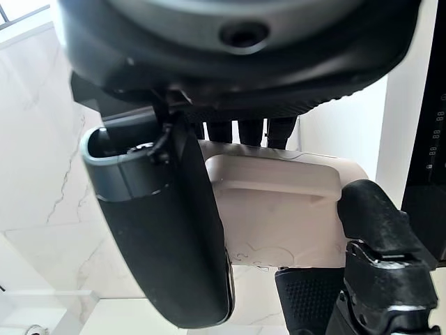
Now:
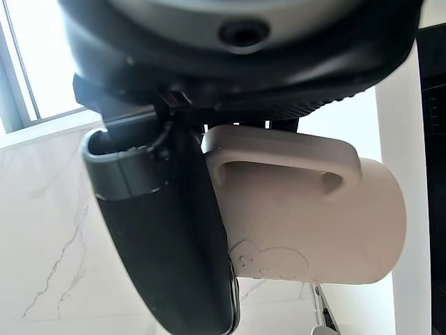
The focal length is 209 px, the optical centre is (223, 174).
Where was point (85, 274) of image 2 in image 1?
hidden
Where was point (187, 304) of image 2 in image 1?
moved
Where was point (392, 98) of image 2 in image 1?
out of view
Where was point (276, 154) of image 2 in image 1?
moved
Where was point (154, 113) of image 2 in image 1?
on the gripper
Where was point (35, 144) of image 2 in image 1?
[9, 48]
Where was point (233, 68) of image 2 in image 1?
on the gripper
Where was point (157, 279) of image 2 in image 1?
on the gripper
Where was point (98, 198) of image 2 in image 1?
on the gripper
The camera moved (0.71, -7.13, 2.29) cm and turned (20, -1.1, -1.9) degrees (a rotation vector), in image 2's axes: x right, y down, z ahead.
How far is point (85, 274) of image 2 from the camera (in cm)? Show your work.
Same point in image 1: hidden, so can't triangulate
Depth ~ 86.3 cm
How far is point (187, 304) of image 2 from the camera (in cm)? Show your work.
Same point in image 1: it moved, so can't triangulate
Depth ~ 7.6 cm
